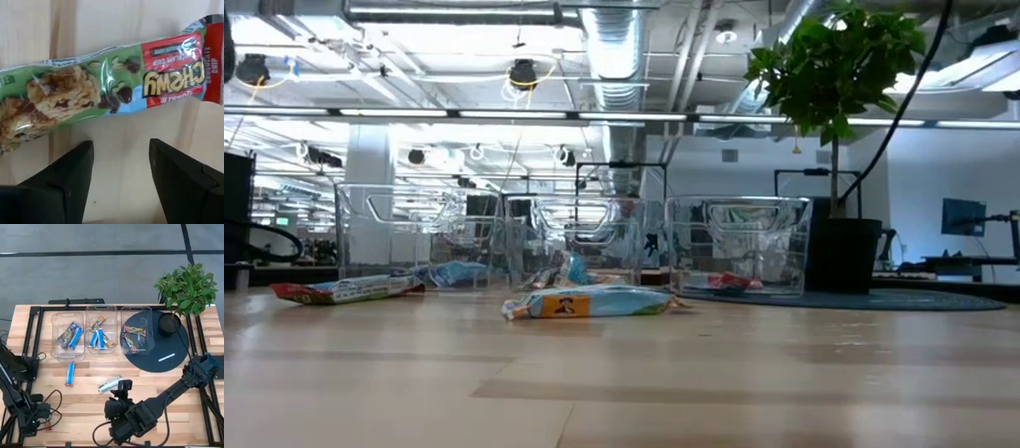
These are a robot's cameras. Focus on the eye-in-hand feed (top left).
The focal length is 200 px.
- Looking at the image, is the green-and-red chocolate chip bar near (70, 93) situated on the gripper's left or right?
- Left
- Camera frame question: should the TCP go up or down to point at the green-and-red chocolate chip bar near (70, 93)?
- Up
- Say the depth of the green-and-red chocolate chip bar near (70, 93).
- About 83 millimeters
